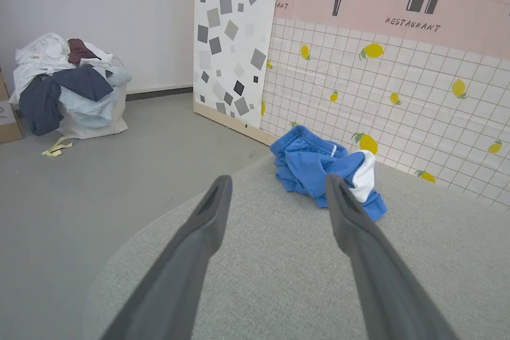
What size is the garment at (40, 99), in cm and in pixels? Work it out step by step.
True size ≈ 21.8 cm
Opposite edges: (31, 81), (55, 129)
Apparent size = sqrt((55 - 31)^2 + (129 - 81)^2) = 54 px
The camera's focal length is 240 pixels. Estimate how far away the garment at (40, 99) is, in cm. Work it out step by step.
Depth = focal length * true size / apparent size = 240 * 21.8 / 54 = 96.9 cm
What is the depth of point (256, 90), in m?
1.25
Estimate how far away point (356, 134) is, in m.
1.03
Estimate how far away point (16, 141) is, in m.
1.10
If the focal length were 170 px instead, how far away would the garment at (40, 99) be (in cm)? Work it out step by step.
Depth = focal length * true size / apparent size = 170 * 21.8 / 54 = 68.6 cm
